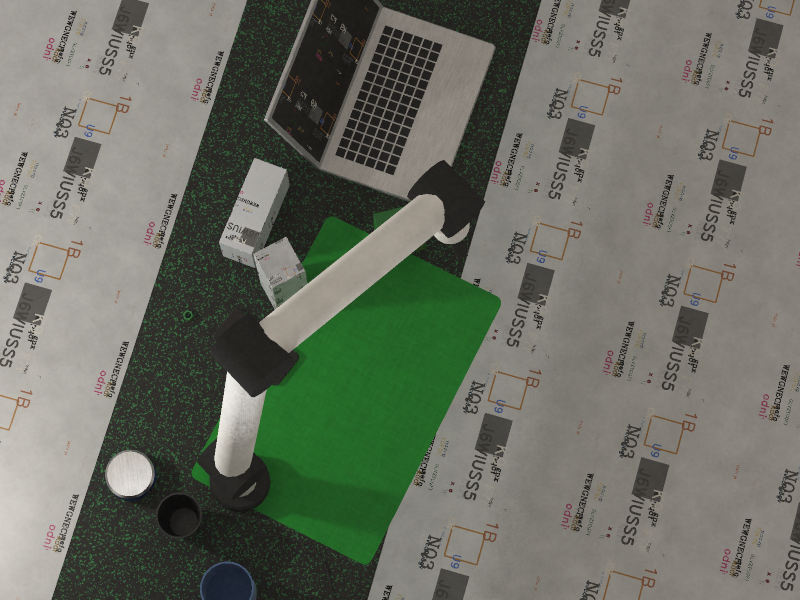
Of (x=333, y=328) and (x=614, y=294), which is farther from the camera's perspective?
(x=614, y=294)

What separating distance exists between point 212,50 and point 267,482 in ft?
4.207

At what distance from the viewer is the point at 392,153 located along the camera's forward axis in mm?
3702

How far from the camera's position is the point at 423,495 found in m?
4.248

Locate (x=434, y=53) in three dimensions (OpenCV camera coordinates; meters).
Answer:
(0.063, -0.447, 3.746)

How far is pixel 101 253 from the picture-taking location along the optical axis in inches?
171.98

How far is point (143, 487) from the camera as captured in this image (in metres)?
3.534

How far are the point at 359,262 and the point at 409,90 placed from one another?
0.865m

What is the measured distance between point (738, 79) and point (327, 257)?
1.241 m

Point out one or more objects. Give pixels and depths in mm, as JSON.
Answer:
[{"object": "box", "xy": [280, 271], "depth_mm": 3447}]

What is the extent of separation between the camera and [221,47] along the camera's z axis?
4.479 m

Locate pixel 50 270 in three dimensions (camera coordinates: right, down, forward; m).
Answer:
(-0.738, -0.062, 4.359)

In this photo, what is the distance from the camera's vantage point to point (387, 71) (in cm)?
373.7

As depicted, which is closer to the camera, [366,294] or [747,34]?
[366,294]

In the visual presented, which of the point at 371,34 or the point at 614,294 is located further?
the point at 614,294

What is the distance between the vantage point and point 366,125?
3.713m

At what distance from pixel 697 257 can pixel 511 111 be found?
507 millimetres

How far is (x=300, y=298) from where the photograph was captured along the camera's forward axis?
2.889 m
